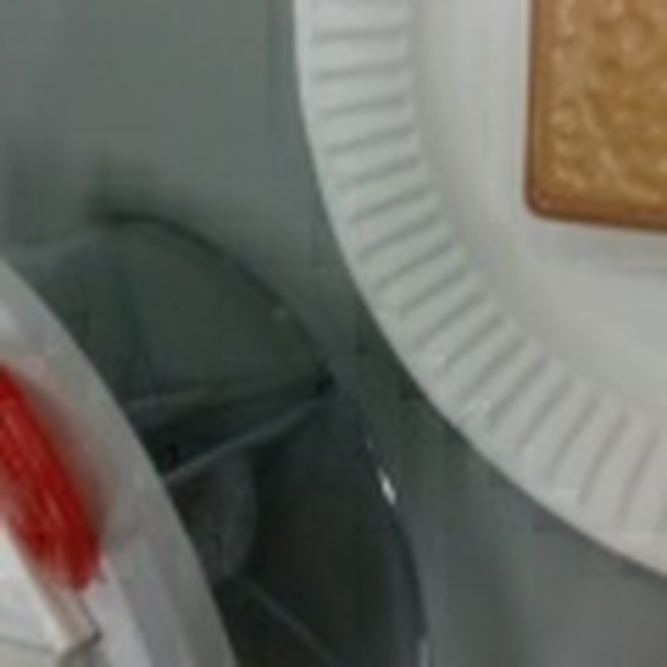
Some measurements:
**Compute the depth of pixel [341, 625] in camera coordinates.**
0.282m

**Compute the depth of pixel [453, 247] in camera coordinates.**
0.208m

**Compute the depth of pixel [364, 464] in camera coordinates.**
0.264m

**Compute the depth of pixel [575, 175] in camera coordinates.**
0.172m

